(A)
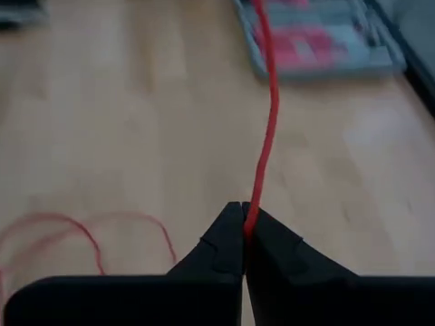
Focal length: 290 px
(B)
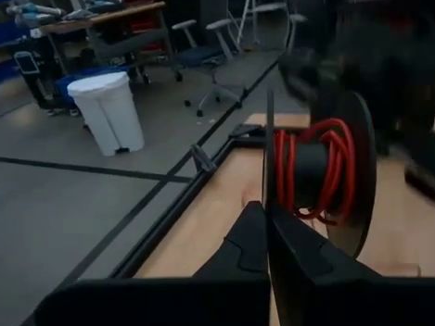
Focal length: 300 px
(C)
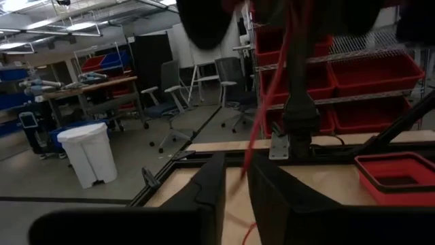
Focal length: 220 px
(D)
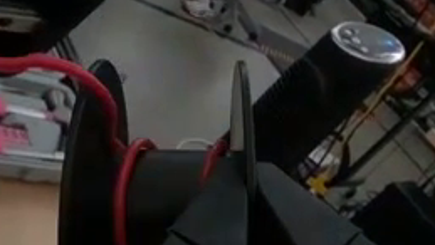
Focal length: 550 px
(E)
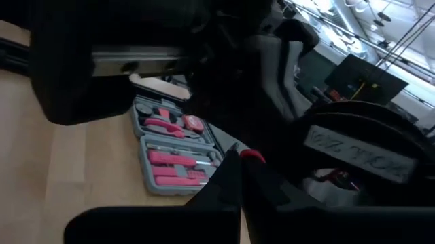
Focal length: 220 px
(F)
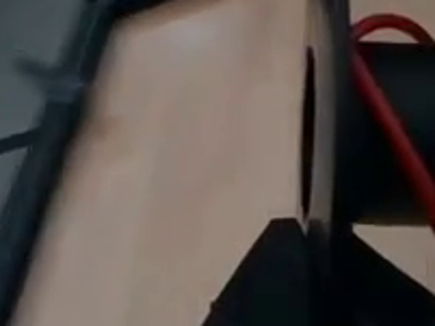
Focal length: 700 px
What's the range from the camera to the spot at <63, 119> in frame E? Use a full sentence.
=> The spot at <63, 119> in frame E has a depth from the camera of 3.1 inches.
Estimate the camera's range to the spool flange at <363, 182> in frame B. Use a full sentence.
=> The distance from the camera to the spool flange at <363, 182> in frame B is 4.5 inches.
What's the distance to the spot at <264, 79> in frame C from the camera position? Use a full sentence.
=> Measured from the camera, the spot at <264, 79> in frame C is 72.1 inches away.
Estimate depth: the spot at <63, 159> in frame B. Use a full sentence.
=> Looking through the camera, the spot at <63, 159> in frame B is about 106.9 inches away.
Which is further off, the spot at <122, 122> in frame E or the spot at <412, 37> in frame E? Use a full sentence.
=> When the spot at <122, 122> in frame E and the spot at <412, 37> in frame E are compared by camera distance, the farther is the spot at <412, 37> in frame E.
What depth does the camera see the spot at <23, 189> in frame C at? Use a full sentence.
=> The spot at <23, 189> in frame C appears at a camera distance of 97.6 inches.
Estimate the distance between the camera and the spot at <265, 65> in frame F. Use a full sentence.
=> The spot at <265, 65> in frame F appears at a camera distance of 20.1 inches.
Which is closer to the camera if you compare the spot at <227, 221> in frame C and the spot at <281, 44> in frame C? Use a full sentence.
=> In the depth comparison of the spot at <227, 221> in frame C and the spot at <281, 44> in frame C, the closer one is the spot at <227, 221> in frame C.
